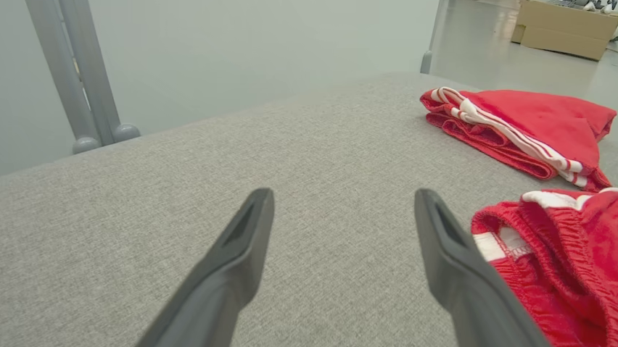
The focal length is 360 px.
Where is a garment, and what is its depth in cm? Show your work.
Pixel: (537, 131)
Edge pixels: (424, 106), (597, 147)
Size in pixels = sqrt((597 - 424)^2 + (147 - 106)^2) = 178 px
Actual size: about 18.0 cm
Depth = focal length * actual size / size in pixels = 360 * 18.0 / 178 = 36.4 cm
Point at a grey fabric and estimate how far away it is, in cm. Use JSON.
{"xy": [28, 269], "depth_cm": 19.4}
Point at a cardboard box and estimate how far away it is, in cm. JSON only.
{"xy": [573, 24], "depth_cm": 232.2}
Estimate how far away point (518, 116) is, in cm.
38.2
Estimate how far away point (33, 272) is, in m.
0.192
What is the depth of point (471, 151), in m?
0.353
